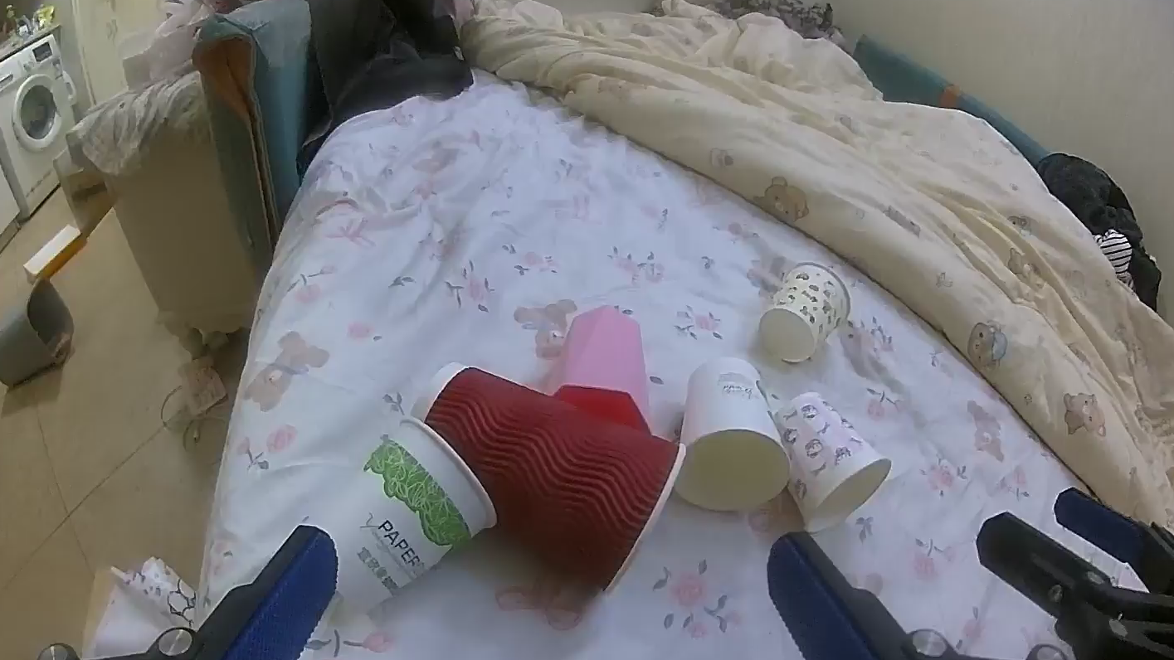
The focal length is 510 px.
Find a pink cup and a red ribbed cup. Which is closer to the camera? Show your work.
Pink cup: pixel (600, 373), depth ≈ 28.8 cm
Red ribbed cup: pixel (577, 485), depth ≈ 22.5 cm
Comparison: 22.5 < 28.8
Closer to the camera: red ribbed cup
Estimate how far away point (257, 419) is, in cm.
28.4
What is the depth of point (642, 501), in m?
0.217
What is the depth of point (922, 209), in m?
0.517
